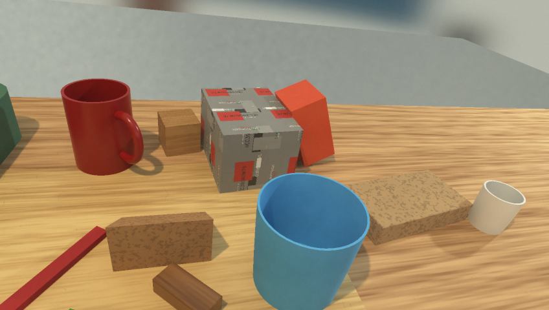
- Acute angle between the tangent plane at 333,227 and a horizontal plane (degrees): 86
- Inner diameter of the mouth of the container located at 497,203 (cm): 4
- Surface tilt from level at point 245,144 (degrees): 90
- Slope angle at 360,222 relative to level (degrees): 87
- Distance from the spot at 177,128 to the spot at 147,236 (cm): 19
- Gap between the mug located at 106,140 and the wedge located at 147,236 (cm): 7
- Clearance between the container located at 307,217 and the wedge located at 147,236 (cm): 4
